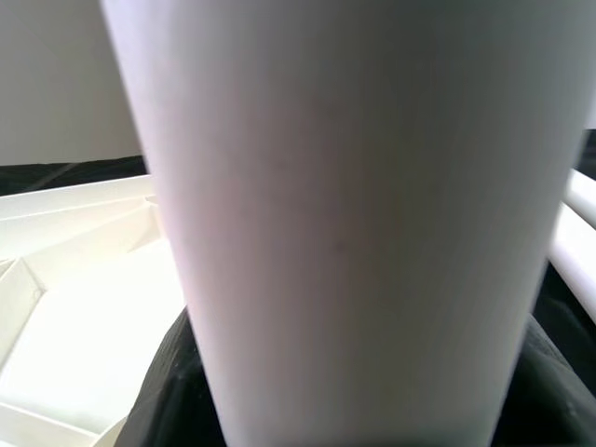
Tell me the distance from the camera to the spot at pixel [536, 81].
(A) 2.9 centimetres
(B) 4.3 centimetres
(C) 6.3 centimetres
(B) 4.3 centimetres
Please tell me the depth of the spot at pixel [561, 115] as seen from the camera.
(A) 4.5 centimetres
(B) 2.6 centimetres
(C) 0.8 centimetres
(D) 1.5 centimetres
(A) 4.5 centimetres
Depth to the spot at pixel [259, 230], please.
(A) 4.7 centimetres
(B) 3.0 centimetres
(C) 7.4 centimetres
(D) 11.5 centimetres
(A) 4.7 centimetres
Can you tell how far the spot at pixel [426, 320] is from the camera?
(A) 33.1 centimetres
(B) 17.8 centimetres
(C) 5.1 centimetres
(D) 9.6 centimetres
(C) 5.1 centimetres
